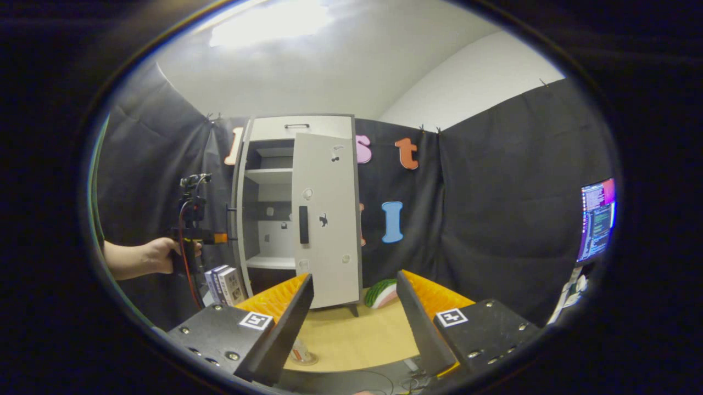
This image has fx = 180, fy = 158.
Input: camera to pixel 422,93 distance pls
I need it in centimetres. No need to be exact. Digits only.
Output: 176
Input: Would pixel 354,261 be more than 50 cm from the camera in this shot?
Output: yep
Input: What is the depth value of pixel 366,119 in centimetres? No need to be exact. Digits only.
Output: 125
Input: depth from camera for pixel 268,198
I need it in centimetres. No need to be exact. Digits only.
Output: 94
